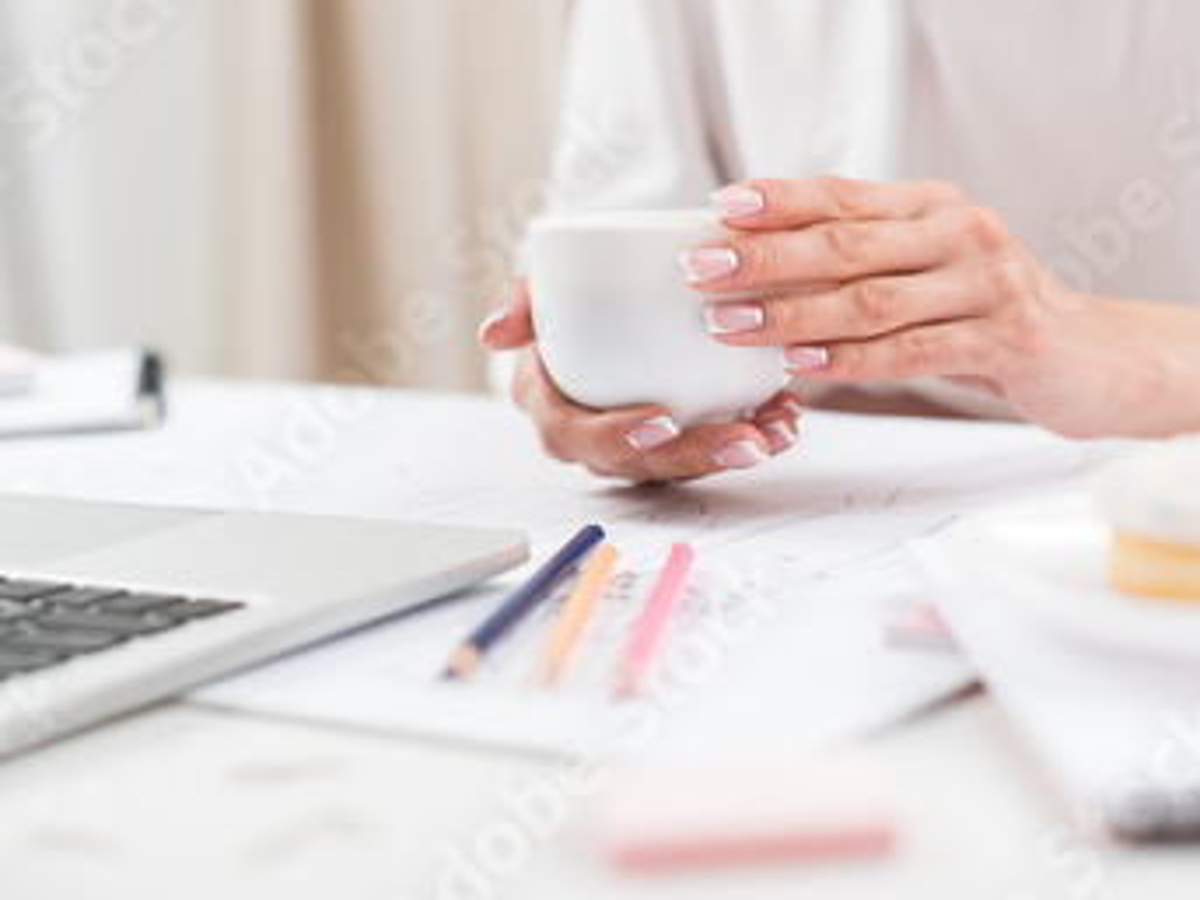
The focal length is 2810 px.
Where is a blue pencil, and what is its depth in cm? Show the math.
Position in the image: (523, 600)
Endpoints: (449, 674), (600, 527)
Size in the image = √((600 - 449)² + (674 - 527)²) = 211 px
Actual size ≈ 6.2 cm
Distance = focal length × actual size / size in the image = 2810 × 6.2 / 211 = 82.6 cm
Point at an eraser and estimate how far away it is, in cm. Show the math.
Position in the image: (743, 814)
Endpoints: (589, 824), (893, 803)
Size in the image = √((893 - 589)² + (824 - 803)²) = 305 px
Actual size ≈ 7.2 cm
Distance = focal length × actual size / size in the image = 2810 × 7.2 / 305 = 66.3 cm
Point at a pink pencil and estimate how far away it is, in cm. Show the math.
Position in the image: (655, 618)
Endpoints: (620, 695), (687, 544)
Size in the image = √((687 - 620)² + (695 - 544)²) = 165 px
Actual size ≈ 4.9 cm
Distance = focal length × actual size / size in the image = 2810 × 4.9 / 165 = 83.4 cm
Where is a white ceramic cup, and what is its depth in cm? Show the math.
Position in the image: (641, 316)
Endpoints: (533, 225), (753, 411)
Size in the image = √((753 - 533)² + (411 - 225)²) = 288 px
Actual size ≈ 10.7 cm
Distance = focal length × actual size / size in the image = 2810 × 10.7 / 288 = 104.4 cm
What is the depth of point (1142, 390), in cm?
113.9
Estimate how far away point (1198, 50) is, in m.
1.50
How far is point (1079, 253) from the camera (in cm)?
153.6
